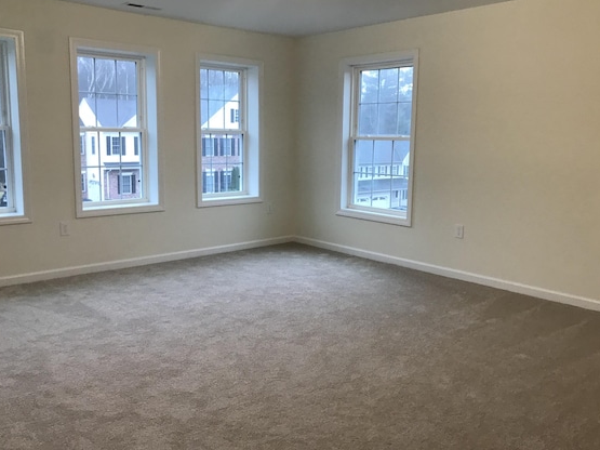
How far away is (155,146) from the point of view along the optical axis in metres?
5.56

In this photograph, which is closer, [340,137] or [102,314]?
[102,314]

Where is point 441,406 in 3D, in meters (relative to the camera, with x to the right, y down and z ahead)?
(0.69, 0.88, 2.78)

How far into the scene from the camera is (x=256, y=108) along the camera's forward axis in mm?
6288

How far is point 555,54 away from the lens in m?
4.36

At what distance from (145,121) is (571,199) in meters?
3.89

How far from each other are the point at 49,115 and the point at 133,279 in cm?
157

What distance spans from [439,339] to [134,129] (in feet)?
11.6

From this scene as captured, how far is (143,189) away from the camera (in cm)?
571

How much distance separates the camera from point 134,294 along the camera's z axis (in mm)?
4587

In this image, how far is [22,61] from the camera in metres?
4.66

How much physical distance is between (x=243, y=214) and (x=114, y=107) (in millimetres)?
1777

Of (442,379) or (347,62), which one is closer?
(442,379)

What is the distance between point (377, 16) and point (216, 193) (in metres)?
2.50

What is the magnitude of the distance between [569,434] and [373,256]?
3.46 meters

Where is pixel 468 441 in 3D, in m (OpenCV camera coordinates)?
(0.73, 0.94, 2.47)

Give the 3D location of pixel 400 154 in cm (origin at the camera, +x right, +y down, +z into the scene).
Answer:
(100, -71, 569)

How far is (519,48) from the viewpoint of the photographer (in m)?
4.56

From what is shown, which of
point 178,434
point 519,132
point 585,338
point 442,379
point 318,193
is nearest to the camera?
point 178,434

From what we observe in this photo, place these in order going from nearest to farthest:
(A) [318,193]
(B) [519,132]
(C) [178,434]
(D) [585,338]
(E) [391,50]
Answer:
(C) [178,434] < (D) [585,338] < (B) [519,132] < (E) [391,50] < (A) [318,193]

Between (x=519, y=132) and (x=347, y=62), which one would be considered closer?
(x=519, y=132)

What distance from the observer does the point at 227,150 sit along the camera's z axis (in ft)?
20.9

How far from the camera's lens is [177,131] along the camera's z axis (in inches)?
224
